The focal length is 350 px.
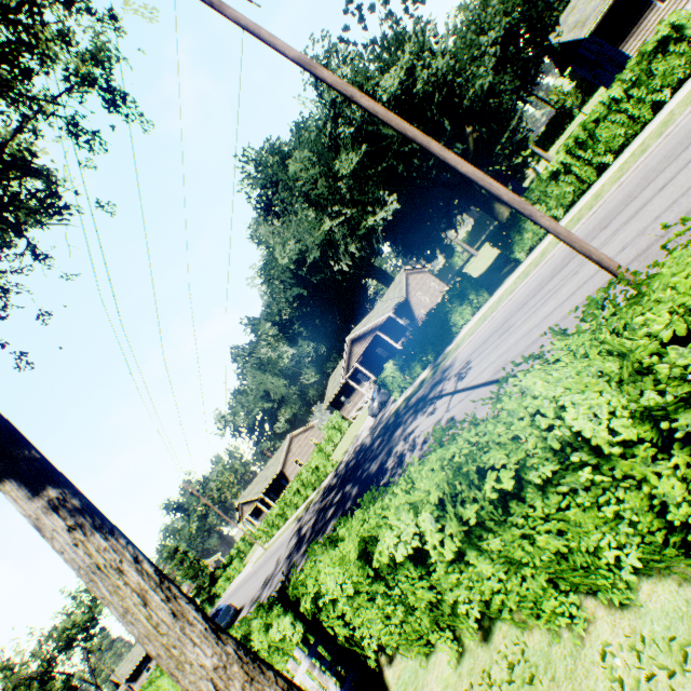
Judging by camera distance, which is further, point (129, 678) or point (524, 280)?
point (129, 678)

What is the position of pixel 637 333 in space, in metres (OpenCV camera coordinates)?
(1.96, -0.08, 2.32)

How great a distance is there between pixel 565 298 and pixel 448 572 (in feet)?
27.6

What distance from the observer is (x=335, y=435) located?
47188 mm

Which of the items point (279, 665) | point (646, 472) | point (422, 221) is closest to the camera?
point (646, 472)

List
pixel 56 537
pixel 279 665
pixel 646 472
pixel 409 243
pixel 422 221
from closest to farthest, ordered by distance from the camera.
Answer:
pixel 646 472
pixel 56 537
pixel 279 665
pixel 422 221
pixel 409 243

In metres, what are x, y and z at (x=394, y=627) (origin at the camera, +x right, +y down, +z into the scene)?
(0.74, 4.28, 5.23)

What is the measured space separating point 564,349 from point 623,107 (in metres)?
16.8

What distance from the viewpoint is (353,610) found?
5453 mm

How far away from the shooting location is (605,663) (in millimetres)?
3156

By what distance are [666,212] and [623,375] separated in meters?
8.19

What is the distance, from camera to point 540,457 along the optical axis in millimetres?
2850

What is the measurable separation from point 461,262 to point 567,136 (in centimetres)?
3013

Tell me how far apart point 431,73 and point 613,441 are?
15737 millimetres

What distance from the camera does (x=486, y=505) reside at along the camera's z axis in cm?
310

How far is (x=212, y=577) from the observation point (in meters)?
56.5

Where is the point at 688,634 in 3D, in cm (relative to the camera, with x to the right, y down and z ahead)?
(276, 233, 278)

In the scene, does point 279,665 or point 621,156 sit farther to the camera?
point 621,156

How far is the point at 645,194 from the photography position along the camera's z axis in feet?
31.1

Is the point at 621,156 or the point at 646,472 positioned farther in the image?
the point at 621,156

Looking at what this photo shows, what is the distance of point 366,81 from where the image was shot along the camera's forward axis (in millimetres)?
14008

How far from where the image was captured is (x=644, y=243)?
7.71 metres

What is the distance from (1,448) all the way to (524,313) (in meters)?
13.3
